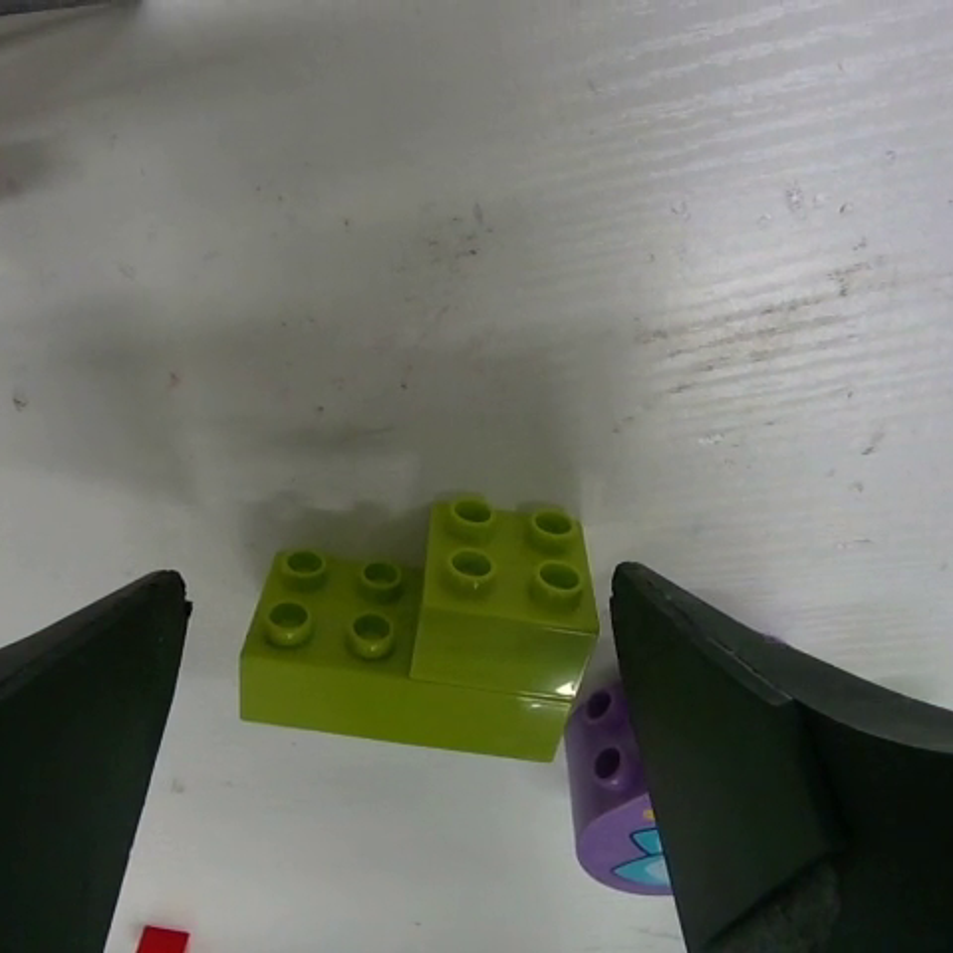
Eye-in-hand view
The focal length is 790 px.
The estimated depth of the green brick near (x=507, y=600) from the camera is one hundred forty-one millimetres.
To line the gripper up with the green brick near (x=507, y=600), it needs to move twenty millimetres right.
